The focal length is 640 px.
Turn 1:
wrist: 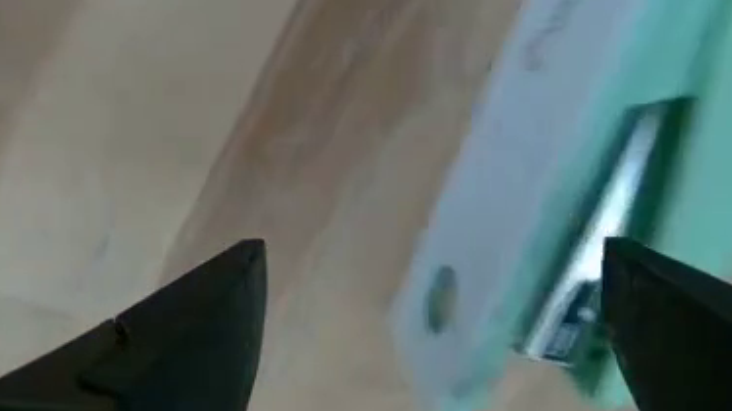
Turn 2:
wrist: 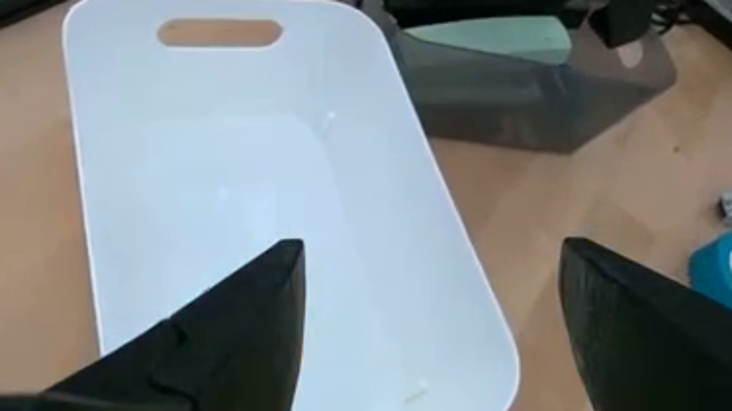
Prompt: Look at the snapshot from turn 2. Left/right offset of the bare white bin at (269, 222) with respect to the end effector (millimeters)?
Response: 62 millimetres left, more or less.

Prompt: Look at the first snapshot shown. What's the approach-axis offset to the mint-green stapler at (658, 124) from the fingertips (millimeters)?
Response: 10 millimetres or so.

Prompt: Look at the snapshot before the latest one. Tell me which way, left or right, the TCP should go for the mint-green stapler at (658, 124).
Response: Pretty sure it's right.

